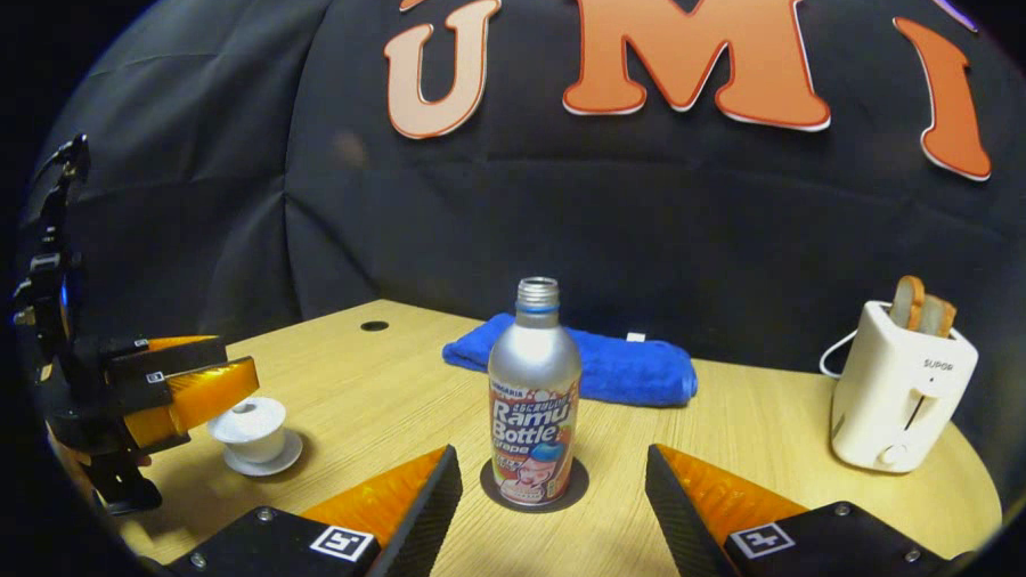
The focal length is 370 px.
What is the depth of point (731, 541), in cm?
6.3
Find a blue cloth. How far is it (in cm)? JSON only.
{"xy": [633, 372], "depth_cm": 36.8}
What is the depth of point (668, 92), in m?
0.322
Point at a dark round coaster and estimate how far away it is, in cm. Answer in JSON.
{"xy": [572, 495], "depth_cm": 22.0}
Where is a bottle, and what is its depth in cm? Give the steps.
Position in the image: (531, 355)
Endpoints: (489, 391), (578, 391)
Size in the image = 578 - 489 = 89 px
Real size ≈ 4.5 cm
Depth = focal length × real size / size in the image = 370 × 4.5 / 89 = 18.7 cm
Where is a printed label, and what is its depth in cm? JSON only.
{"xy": [531, 412], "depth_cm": 17.6}
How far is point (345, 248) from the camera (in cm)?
64.6
